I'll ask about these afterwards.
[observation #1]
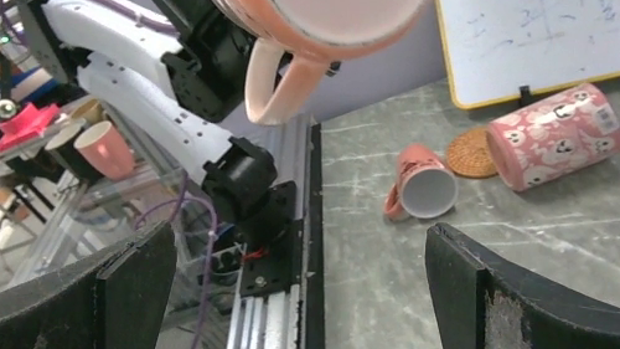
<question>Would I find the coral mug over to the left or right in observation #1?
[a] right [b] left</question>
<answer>a</answer>
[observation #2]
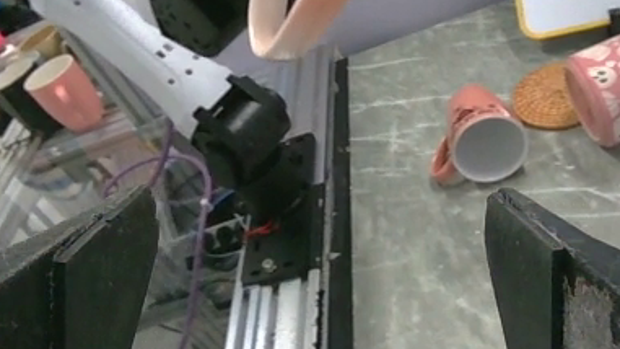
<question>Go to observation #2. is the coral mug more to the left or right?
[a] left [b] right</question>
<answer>b</answer>
